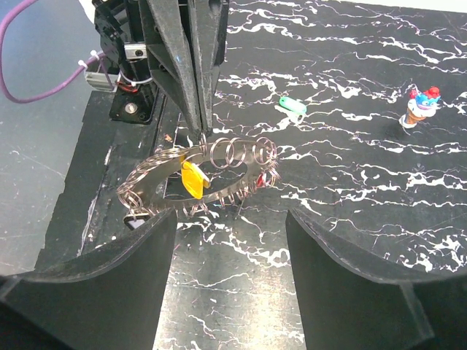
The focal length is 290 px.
Q: I need to line up with the yellow key. How far sideways? (in centimetres) No need to be exact.
A: Left by 3 cm.
Q: Is the yellow key beyond where the jaws end up after a 6.8 cm advance along their pointing direction?
A: No.
